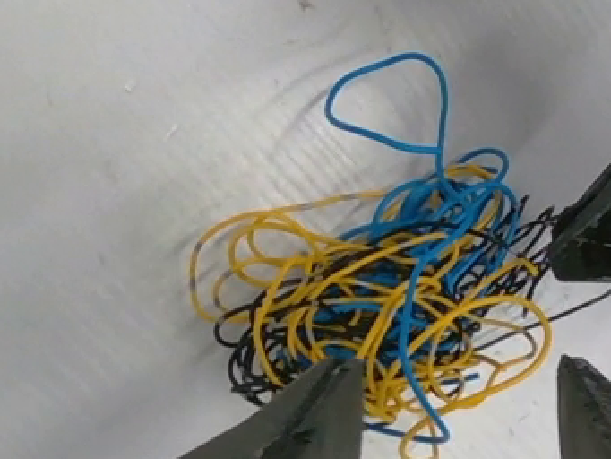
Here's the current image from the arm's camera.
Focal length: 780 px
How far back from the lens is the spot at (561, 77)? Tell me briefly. Depth: 27.0 centimeters.
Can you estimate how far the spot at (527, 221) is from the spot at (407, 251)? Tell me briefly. 6.6 centimeters
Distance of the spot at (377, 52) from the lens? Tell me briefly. 25.7 centimeters or so.
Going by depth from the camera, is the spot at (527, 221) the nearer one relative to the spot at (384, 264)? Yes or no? No
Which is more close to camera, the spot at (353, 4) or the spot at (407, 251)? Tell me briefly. The spot at (407, 251), it seems.
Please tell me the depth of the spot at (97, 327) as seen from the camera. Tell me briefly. Around 24.0 centimeters.
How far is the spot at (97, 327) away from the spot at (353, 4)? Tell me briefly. About 12.6 centimeters.
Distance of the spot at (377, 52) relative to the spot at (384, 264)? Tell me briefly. ~7.6 centimeters
